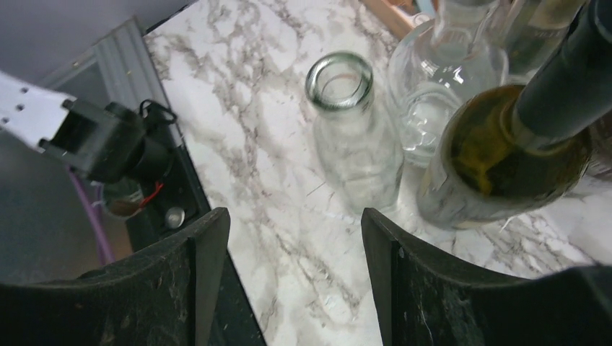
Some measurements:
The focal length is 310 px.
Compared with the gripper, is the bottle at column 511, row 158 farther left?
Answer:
No
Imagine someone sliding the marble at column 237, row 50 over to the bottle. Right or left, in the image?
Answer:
Right
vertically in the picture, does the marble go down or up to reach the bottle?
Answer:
Down
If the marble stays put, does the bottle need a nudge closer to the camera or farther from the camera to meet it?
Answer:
Farther
